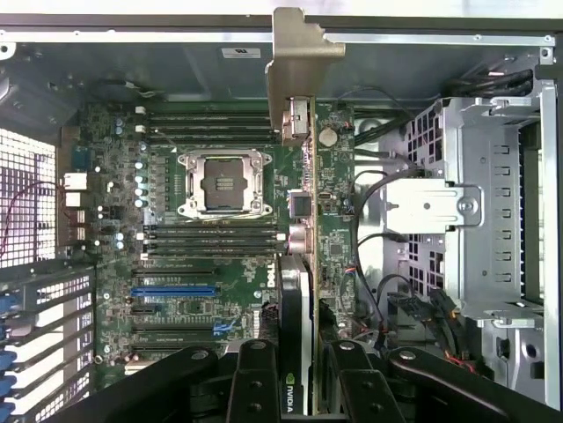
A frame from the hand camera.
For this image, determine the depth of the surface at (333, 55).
Maybe 115 mm.
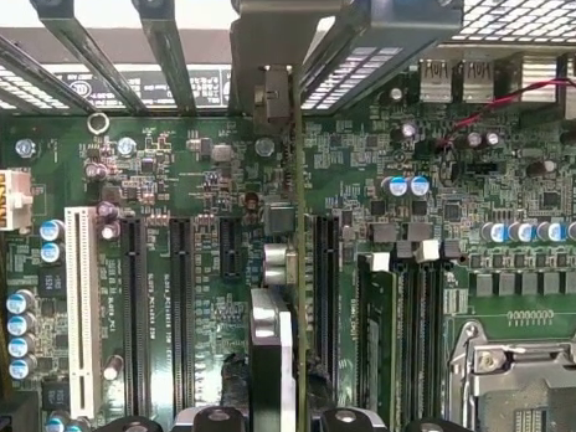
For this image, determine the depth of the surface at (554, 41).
Maybe 185 mm.
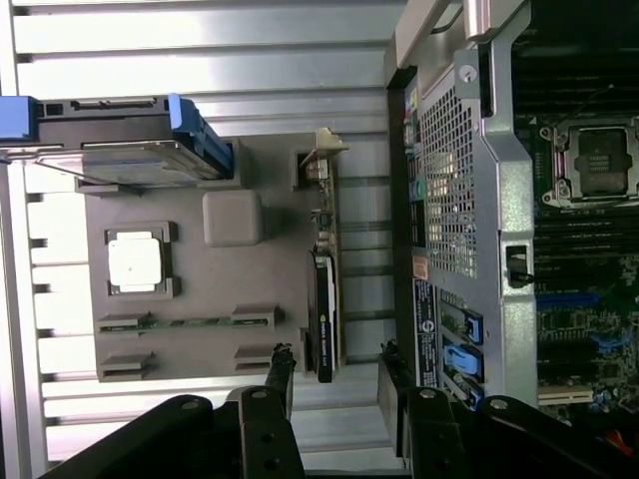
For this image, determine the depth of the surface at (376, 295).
Maybe 353 mm.
